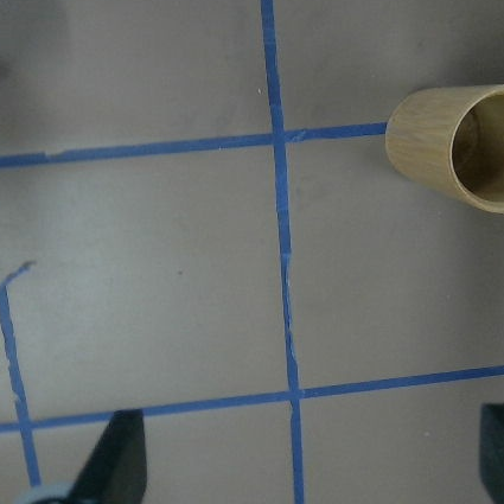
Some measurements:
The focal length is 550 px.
How should I move, left or right, to get my gripper in line with the cup at (487, 145)?
right
Still short of the cup at (487, 145) after the jaws advance 0.6 m straight ahead?
No
